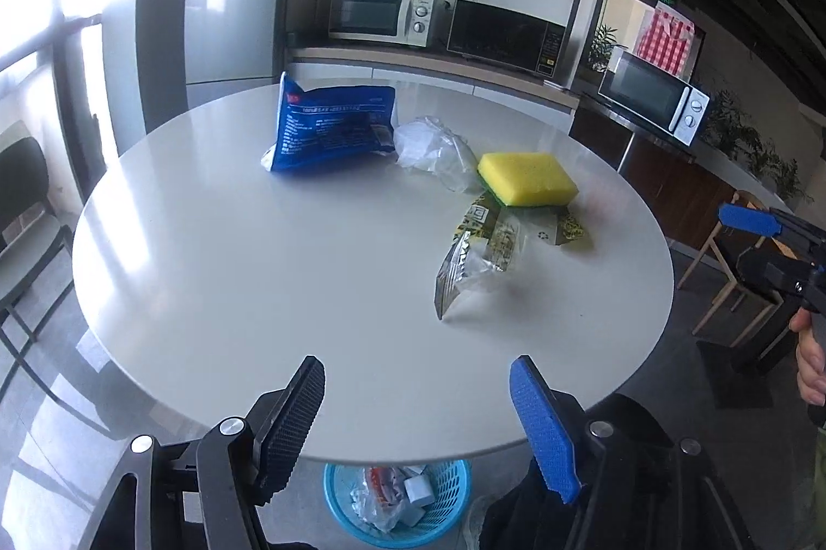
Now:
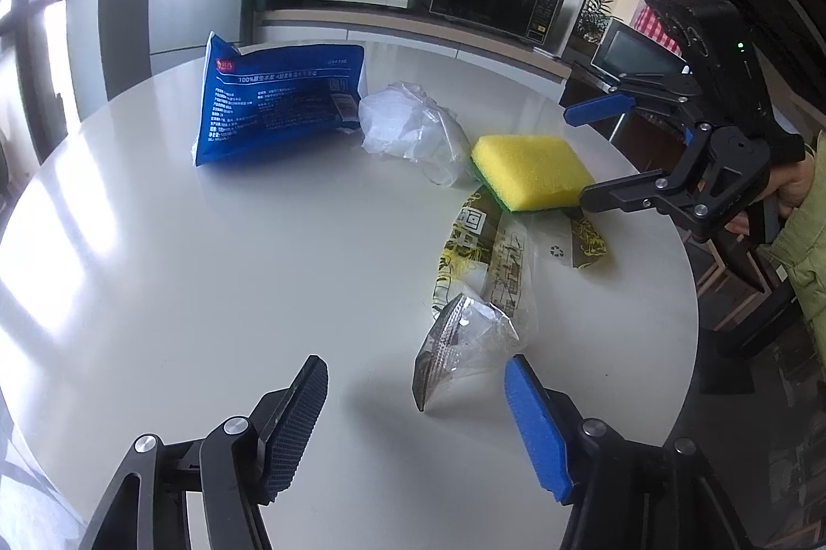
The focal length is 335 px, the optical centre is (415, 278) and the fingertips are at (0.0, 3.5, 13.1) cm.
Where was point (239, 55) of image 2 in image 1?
[302, 91]
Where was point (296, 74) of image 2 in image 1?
[344, 108]
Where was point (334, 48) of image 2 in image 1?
[372, 89]
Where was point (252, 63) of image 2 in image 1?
[312, 98]
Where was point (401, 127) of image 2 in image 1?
[425, 148]
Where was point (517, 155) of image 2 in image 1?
[511, 165]
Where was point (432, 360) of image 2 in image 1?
[445, 284]
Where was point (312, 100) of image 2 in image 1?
[358, 129]
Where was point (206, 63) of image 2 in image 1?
[280, 96]
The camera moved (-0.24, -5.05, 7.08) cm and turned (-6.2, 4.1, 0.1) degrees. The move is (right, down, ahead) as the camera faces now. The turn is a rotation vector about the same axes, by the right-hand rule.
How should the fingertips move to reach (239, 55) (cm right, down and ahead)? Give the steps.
Match in image 1: (302, 91)
Lens distortion: too large to triangulate
Depth by eye: about 17.4 cm
Right of the camera: about -12.6 cm
Down from the camera: about -15.9 cm
From the fingertips = (right, down, depth) - fingertips = (-12.6, -15.9, 17.4) - (0.0, 3.5, 13.1) = (-12.6, -19.4, 4.3) cm
Would the fingertips close on that exact spot? no
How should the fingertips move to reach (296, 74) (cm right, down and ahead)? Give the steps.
Match in image 1: (344, 108)
Lens distortion: too large to triangulate
Depth by eye: about 21.9 cm
Right of the camera: about -9.5 cm
Down from the camera: about -16.3 cm
From the fingertips = (right, down, depth) - fingertips = (-9.5, -16.3, 21.9) - (0.0, 3.5, 13.1) = (-9.5, -19.8, 8.8) cm
Would the fingertips close on that exact spot? no
